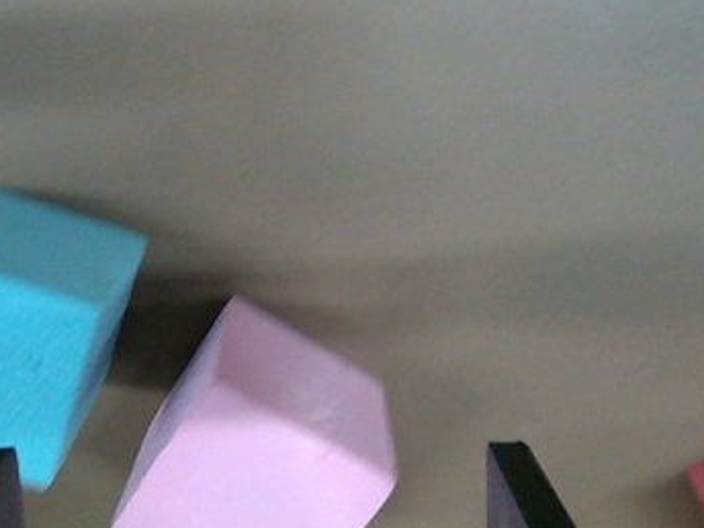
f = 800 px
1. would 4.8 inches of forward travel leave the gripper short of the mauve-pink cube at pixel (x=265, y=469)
nope
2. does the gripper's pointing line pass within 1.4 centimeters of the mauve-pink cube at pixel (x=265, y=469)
nope
